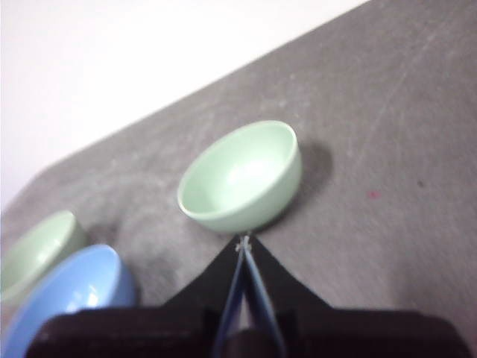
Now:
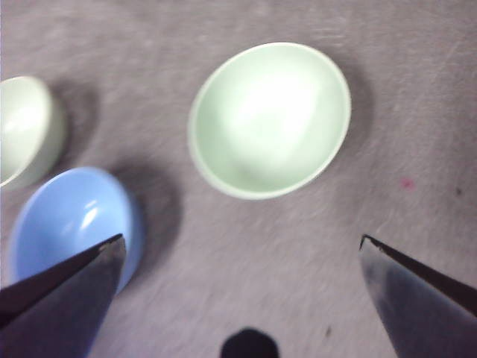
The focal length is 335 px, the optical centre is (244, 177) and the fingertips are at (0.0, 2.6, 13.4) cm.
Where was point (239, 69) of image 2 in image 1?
[220, 157]
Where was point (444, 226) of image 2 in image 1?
[417, 210]
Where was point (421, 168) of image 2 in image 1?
[381, 181]
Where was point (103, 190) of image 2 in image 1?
[103, 266]
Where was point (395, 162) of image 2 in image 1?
[358, 185]
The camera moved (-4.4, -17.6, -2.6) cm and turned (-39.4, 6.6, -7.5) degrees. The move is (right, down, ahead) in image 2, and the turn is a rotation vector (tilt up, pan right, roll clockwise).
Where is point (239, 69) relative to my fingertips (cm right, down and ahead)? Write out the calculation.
Match in image 1: (220, 157)
Lens distortion: small
Without the rotation = (220, 157) rotated by (39.4, -6.6, 7.5) degrees = (186, -145)
Parallax in y = -145 - 69 = -214 px
Pixels from centre = -145 - 177 = -322 px
Depth = (focal length * move down - pixels from centre * move ahead) / parallax = (335 * (-17.6) - (-322) * (-2.6)) / (-214) = (-5896 - 837.2) / (-214) = -6733.2 / (-214) = 31.5 cm
Right of the camera = (x - centre x) * depth / focal length = (239 - 244) * 31.5 / 335 = -0.5 cm
Down from the camera = (y - centre y) * depth / focal length = (69 - 177) * 31.5 / 335 = -10.2 cm
From the fingertips = (right, down, depth) - fingertips = (-0.5, -10.2, 31.5) - (0.0, 2.6, 13.4) = (-0.5, -12.8, 18.1) cm
Between the fingers? no
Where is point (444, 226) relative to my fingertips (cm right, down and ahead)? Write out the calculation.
Match in image 1: (417, 210)
Lens distortion: small
Without the rotation = (417, 210) rotated by (39.4, -6.6, 7.5) degrees = (403, -16)
Parallax in y = -16 - 226 = -242 px
Pixels from centre = -16 - 177 = -193 px
Depth = (focal length * move down - pixels from centre * move ahead) / parallax = (335 * (-17.6) - (-193) * (-2.6)) / (-242) = (-5896 - 501.8) / (-242) = -6397.8 / (-242) = 26.4 cm
Right of the camera ~ 15.6 cm
Down from the camera ~ 3.8 cm
From the fingertips = (right, down, depth) - fingertips = (15.6, 3.8, 26.4) - (0.0, 2.6, 13.4) = (15.6, 1.2, 13.0) cm
Between the fingers? no
